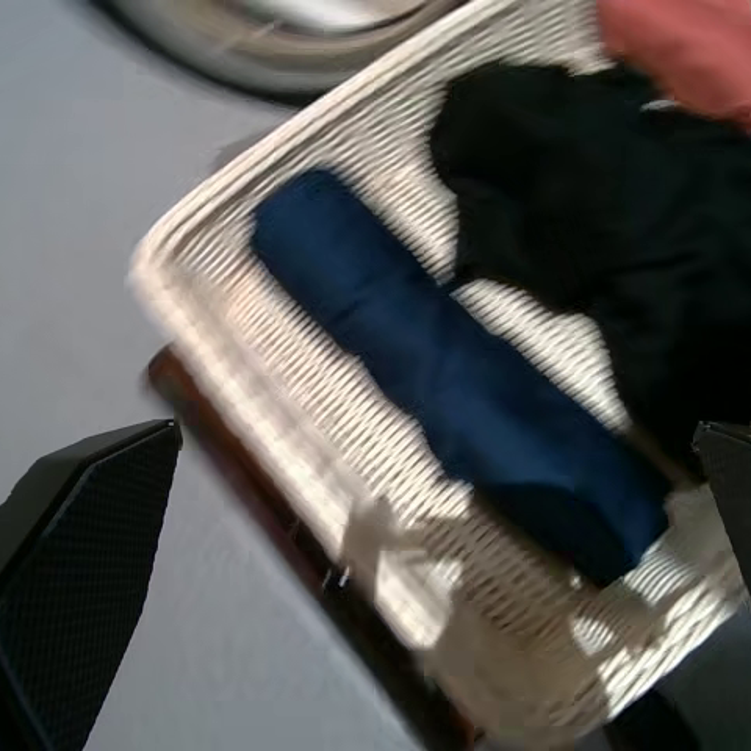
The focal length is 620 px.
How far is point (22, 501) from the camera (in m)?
0.075
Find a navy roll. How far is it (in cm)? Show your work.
Pixel: (468, 390)
Edges: (259, 203), (642, 554)
Size in the image = sqrt((642 - 259)**2 + (554 - 203)**2) = 520 px
True size ~ 24.8 cm
Distance = focal length * true size / size in the image = 620 * 24.8 / 520 = 29.6 cm
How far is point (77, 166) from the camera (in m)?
0.448
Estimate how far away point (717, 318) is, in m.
0.275
